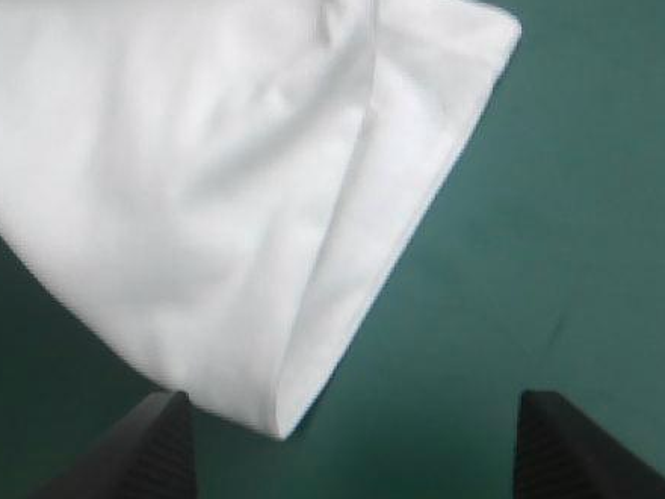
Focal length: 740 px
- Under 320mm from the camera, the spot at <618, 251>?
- Yes.
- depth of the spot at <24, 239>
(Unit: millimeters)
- 245mm.
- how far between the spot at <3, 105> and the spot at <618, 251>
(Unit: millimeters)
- 217mm.
